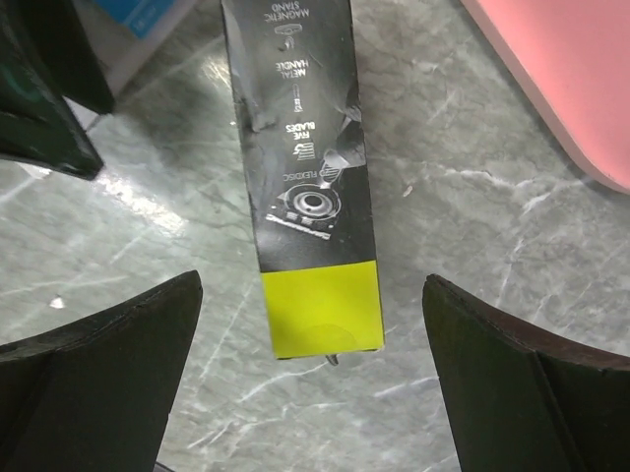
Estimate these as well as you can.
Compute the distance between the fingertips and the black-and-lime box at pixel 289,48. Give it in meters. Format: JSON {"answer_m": 0.098}
